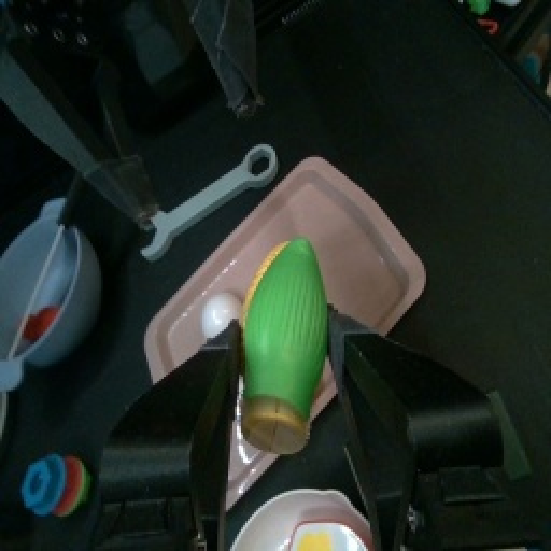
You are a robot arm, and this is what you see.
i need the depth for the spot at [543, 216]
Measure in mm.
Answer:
It's 237 millimeters away.
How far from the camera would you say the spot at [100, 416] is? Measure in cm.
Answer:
I'd estimate 29.6 centimeters.
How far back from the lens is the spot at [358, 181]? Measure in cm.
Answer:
Approximately 29.6 centimeters.
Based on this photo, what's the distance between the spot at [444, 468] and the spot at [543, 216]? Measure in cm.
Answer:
Roughly 23.9 centimeters in a straight line.
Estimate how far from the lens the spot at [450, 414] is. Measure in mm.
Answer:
Estimated at 73 millimeters.
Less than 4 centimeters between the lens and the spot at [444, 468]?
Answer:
no
